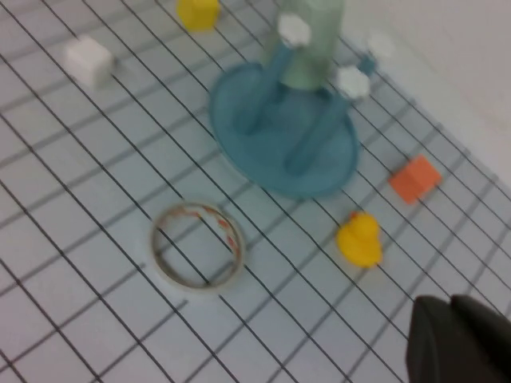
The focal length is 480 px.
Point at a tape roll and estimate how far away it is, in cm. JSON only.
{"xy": [201, 211], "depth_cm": 46.3}
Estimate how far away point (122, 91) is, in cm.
50.8
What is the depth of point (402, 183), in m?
0.566
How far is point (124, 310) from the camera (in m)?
0.401
